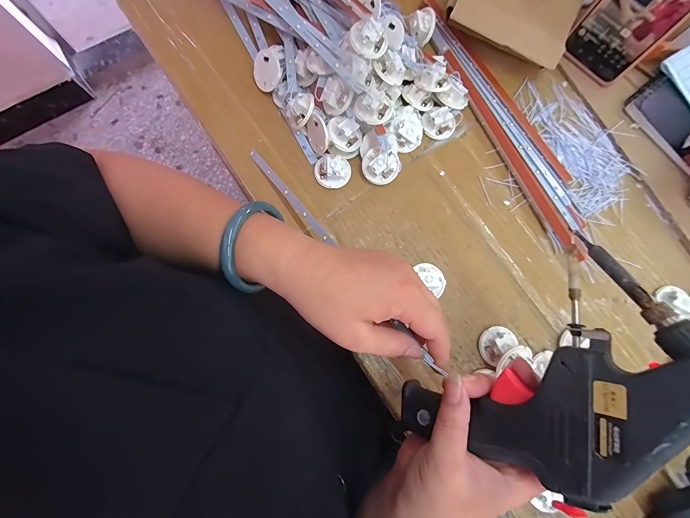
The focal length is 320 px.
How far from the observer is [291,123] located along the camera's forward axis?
350 mm

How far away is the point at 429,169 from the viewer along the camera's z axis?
14.08 inches

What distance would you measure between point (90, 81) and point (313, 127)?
1381 mm

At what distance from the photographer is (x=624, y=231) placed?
351mm

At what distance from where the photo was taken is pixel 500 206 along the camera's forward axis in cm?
35.3

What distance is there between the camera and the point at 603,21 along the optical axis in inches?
13.56

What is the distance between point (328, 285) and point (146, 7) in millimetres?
420

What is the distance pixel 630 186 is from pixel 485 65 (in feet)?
0.70

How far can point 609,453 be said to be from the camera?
170mm

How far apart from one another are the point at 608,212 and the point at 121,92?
1.56m

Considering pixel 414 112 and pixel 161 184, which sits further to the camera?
pixel 414 112

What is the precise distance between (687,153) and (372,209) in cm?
35.3

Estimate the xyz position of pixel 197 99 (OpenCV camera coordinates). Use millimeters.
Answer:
(-166, -179, 362)

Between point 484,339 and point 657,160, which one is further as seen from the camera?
point 657,160

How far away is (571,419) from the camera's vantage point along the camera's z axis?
0.603ft

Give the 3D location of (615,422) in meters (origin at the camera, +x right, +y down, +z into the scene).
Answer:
(0.143, 0.086, 0.171)

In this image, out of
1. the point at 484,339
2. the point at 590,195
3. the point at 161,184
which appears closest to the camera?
the point at 161,184

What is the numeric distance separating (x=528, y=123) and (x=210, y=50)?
14.86 inches

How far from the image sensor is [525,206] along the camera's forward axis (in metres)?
0.35

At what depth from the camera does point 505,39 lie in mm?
350

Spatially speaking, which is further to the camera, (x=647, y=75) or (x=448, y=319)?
(x=647, y=75)

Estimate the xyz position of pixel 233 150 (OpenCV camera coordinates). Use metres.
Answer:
(-0.121, -0.117, 0.350)

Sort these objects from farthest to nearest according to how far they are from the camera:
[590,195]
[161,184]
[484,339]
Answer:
1. [590,195]
2. [484,339]
3. [161,184]
